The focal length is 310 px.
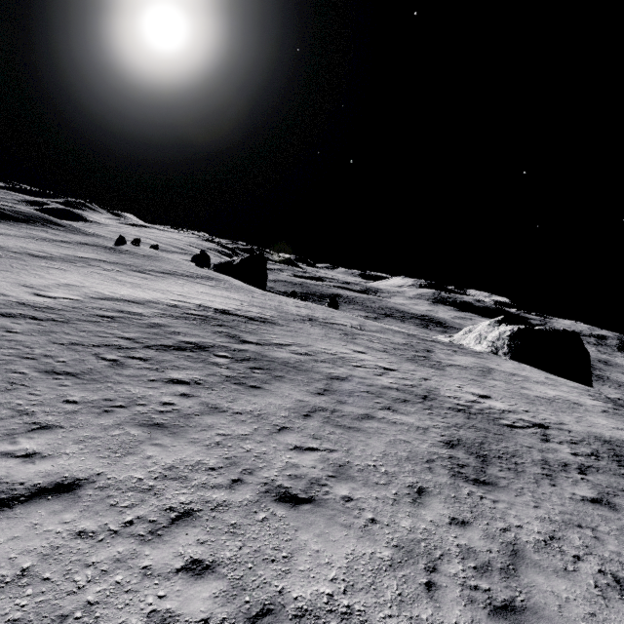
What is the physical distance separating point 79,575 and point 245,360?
10.4 meters

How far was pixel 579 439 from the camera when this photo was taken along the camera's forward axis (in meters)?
14.9

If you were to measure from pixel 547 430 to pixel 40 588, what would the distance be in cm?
1869

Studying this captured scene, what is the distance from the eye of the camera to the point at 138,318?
17.0 meters

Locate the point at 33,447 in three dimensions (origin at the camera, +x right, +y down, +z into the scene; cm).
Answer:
(-575, 279, 644)

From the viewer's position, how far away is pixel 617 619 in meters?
5.71

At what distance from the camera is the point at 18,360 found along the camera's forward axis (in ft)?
31.7

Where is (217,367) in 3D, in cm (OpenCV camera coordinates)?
(-392, 229, 1299)

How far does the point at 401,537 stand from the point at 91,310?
17.2 m

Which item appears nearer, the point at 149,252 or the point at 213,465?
the point at 213,465

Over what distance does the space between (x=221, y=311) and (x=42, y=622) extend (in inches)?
819

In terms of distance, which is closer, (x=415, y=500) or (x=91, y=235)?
(x=415, y=500)

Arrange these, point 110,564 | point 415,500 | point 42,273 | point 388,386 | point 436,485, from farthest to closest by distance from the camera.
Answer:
point 42,273 → point 388,386 → point 436,485 → point 415,500 → point 110,564

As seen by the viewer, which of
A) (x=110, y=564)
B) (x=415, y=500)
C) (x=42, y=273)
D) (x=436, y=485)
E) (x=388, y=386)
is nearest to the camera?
(x=110, y=564)

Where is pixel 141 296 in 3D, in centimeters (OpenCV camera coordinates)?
(-1207, -107, 2214)

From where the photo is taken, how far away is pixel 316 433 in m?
9.71

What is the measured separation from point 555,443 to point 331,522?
12765mm

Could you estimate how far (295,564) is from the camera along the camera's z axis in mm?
5277

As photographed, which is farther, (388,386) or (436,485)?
(388,386)

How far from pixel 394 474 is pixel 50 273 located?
2610 centimetres

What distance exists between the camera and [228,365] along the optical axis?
44.3 ft

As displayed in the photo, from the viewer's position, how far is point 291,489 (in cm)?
700

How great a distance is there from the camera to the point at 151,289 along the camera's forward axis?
25750 millimetres
